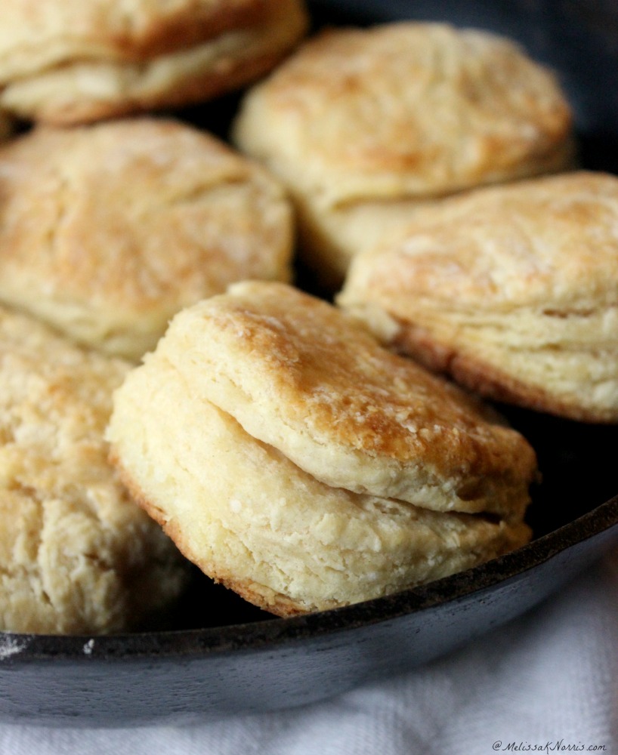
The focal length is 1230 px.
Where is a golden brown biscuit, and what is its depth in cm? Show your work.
Position in the image: (310, 454)
Edges: (120, 388), (528, 530)
Size in pixels = √((528 − 120)² + (530 − 388)²) = 432 px
Physical size ≈ 6.4 cm
Depth = focal length × physical size / size in pixels = 1230 × 6.4 / 432 = 18.2 cm
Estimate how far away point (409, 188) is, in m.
0.259
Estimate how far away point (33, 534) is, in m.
0.193
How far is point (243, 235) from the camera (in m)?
0.254
